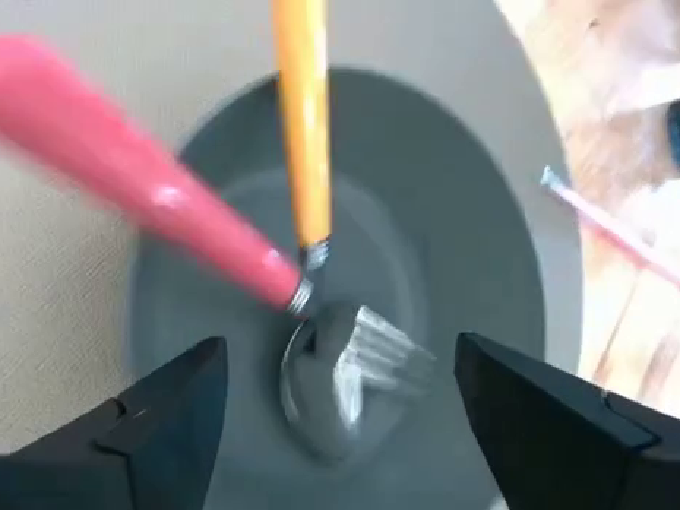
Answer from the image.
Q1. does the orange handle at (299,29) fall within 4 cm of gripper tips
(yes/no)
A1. No.

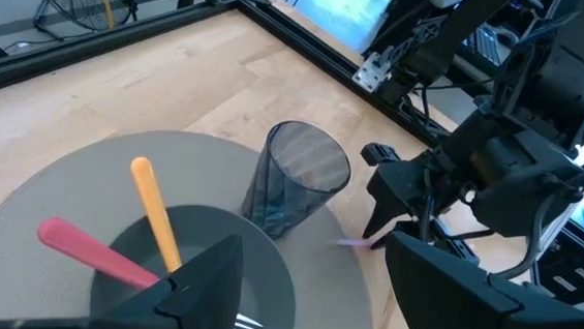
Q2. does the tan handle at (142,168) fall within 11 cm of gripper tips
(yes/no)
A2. No.

